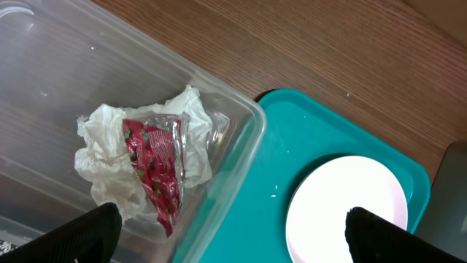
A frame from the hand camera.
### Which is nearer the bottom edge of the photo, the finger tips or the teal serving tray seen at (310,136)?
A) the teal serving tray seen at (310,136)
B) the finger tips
B

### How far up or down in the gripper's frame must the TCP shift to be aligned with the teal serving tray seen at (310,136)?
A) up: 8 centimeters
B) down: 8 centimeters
B

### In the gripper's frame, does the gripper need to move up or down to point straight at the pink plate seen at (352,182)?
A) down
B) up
A

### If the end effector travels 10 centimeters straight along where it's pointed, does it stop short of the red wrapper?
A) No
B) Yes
B

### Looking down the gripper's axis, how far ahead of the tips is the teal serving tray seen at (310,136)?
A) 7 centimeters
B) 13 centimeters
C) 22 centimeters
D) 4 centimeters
C

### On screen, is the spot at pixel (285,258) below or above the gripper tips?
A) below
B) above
A

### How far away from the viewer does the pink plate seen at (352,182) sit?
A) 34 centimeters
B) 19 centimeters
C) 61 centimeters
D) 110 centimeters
A

